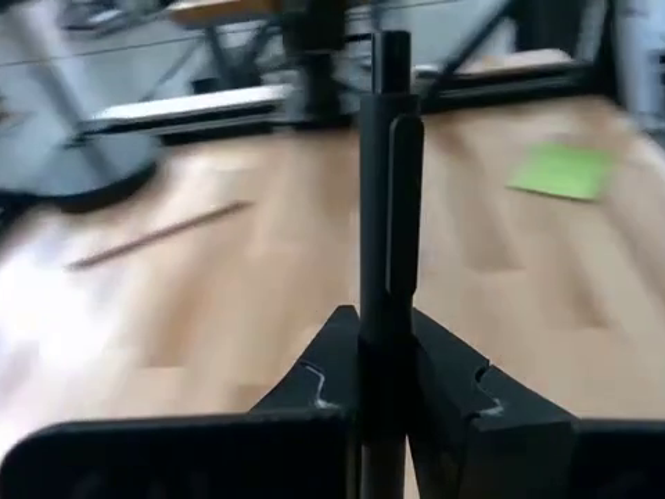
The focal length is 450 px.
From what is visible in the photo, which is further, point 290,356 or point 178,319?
point 178,319

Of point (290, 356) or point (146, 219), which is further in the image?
point (146, 219)

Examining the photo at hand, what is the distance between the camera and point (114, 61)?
4.379m

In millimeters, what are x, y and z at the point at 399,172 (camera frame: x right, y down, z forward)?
(12, -13, 78)

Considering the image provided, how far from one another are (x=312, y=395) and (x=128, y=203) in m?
0.549

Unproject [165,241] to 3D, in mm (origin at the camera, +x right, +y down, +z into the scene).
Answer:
(-174, -8, 475)

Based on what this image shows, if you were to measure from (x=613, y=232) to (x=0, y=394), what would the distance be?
514 mm

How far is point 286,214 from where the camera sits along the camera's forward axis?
18.74 inches

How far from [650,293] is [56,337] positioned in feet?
1.573

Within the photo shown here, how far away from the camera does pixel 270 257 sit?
42.5 cm

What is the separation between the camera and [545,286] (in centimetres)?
34.1

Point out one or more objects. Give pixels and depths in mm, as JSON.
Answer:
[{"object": "black pen", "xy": [388, 180], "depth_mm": 79}]

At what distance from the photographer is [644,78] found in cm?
48.9

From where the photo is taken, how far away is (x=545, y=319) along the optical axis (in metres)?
0.318

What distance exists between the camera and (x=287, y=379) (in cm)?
6.9

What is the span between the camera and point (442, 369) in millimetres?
71

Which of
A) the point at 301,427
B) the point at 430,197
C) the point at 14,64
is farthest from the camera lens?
the point at 14,64

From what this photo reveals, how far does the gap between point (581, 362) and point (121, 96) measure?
397.4cm
